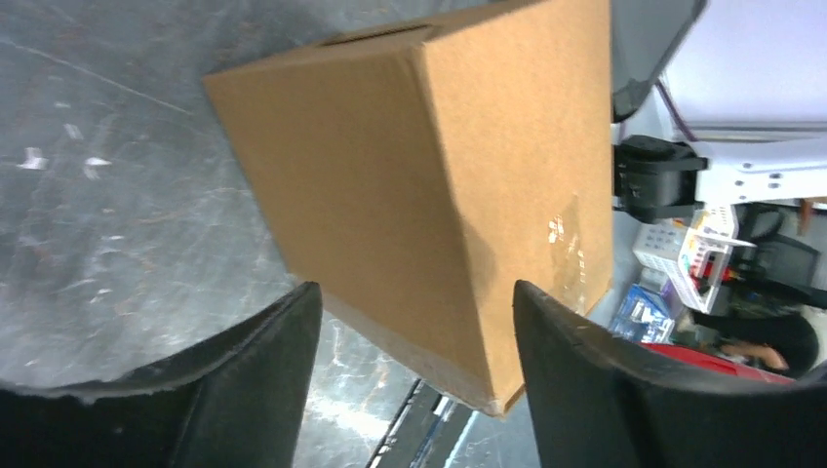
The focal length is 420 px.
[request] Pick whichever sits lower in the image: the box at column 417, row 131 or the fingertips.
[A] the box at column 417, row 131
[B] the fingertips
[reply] [B] the fingertips
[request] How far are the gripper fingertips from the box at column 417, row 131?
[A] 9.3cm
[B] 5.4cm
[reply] [B] 5.4cm
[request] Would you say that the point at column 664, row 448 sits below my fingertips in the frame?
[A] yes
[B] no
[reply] [A] yes
